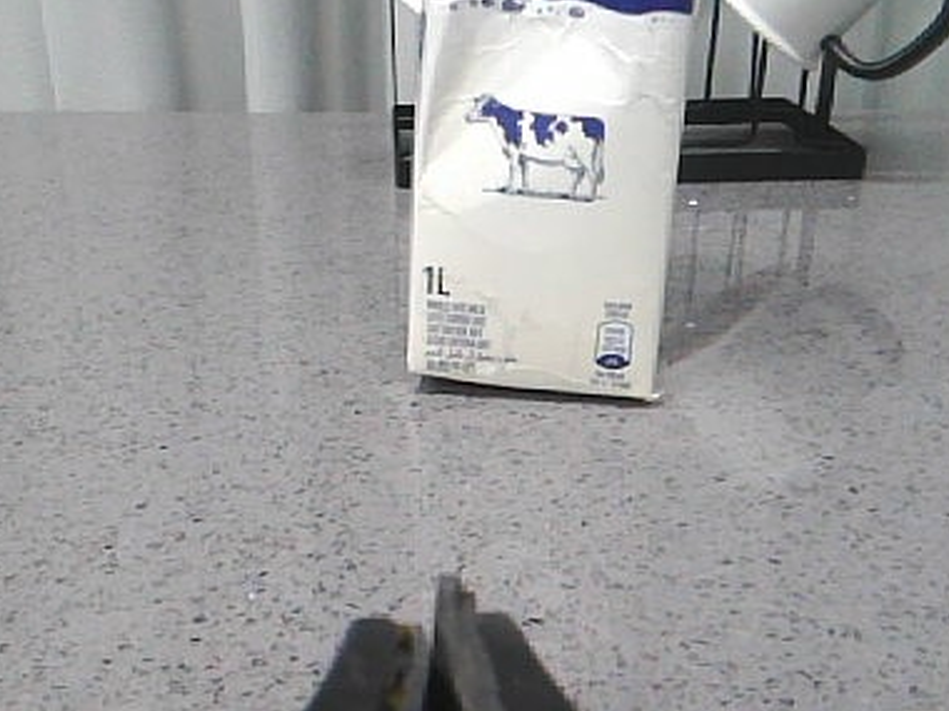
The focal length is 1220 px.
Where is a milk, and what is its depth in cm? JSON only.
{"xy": [558, 1], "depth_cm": 31.8}
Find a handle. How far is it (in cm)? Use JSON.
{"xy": [935, 36], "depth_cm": 53.4}
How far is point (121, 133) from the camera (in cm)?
70.4
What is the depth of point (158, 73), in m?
0.761
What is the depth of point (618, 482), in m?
0.322
